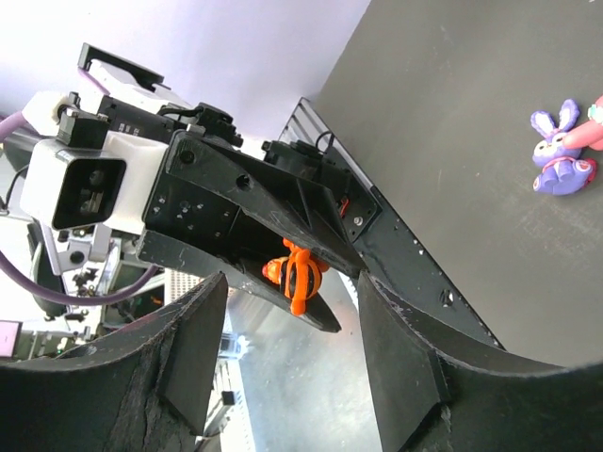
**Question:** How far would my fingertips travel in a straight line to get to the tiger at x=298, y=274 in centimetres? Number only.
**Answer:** 3.5

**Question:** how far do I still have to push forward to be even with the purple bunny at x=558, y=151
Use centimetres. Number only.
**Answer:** 17.0

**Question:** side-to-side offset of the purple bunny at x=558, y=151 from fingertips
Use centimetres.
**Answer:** right by 22.3

